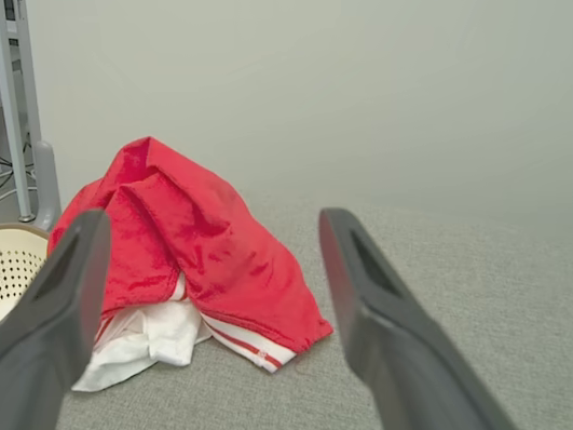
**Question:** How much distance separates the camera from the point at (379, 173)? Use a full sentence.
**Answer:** The z-distance from the camera to the point at (379, 173) is 86.0 cm.

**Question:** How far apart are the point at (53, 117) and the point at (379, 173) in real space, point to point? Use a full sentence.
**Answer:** Between the point at (53, 117) and the point at (379, 173), the distance is 59.9 cm.

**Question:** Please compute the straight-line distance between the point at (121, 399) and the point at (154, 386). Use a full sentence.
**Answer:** The actual distance between the point at (121, 399) and the point at (154, 386) is close to 2.0 cm.

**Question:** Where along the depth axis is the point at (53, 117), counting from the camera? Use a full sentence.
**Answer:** The distance between the lens and the point at (53, 117) is 94.6 cm.

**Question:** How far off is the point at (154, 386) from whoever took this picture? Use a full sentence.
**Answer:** The photo places the point at (154, 386) at a depth of 30.0 cm.

